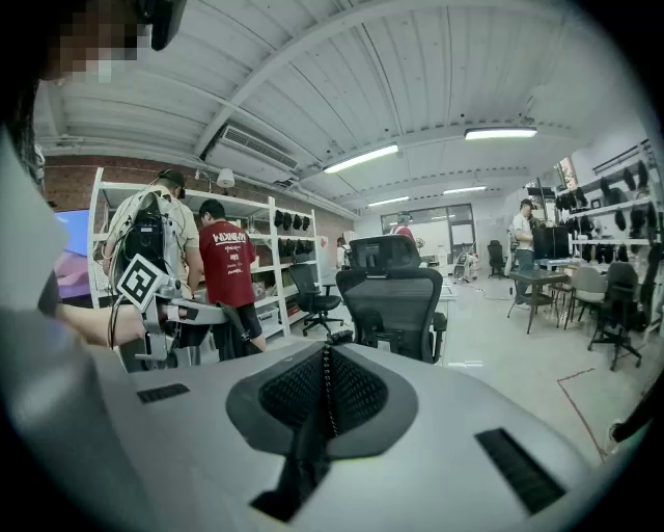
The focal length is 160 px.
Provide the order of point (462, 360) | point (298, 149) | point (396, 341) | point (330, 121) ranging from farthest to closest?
point (298, 149) > point (330, 121) > point (462, 360) > point (396, 341)

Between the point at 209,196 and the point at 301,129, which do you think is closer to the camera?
the point at 209,196

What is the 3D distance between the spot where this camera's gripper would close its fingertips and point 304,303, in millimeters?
2079

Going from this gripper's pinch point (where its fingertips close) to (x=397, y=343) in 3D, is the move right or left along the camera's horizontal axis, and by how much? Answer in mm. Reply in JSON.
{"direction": "right", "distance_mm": 356}

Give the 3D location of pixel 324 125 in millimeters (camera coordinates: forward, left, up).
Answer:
(1789, 98, 1964)

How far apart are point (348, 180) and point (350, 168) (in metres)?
0.568

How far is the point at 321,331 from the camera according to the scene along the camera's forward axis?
217.1 centimetres

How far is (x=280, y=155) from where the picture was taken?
2.064 metres

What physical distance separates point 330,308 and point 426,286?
1.574 meters

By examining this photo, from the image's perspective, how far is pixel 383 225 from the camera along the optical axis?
505.8cm

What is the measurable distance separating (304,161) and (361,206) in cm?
270.8

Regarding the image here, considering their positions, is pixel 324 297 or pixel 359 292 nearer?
pixel 359 292

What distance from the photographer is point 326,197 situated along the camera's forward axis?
188.88 inches

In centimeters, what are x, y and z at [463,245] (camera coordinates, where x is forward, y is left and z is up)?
(448.9, -456.3, 65.6)

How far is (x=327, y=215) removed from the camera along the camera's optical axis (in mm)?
4815

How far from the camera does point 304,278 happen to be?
235.4 cm

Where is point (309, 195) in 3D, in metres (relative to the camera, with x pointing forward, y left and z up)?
(3.479, 0.501, 1.605)

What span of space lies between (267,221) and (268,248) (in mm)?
523

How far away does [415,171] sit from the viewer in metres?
3.260

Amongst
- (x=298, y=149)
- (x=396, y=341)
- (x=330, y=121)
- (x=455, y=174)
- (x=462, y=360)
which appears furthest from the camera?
(x=455, y=174)

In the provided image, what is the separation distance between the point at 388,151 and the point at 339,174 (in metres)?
1.603

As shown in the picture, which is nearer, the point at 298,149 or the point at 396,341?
the point at 396,341

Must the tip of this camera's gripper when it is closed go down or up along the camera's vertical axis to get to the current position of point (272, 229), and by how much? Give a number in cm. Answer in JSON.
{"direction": "up", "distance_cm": 55.5}

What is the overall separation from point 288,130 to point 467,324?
380.5 centimetres

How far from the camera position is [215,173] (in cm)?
193.3

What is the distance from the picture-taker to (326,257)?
10.915 ft

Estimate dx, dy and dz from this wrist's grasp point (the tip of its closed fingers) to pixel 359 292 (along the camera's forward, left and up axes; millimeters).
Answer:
(707, -156, -93)
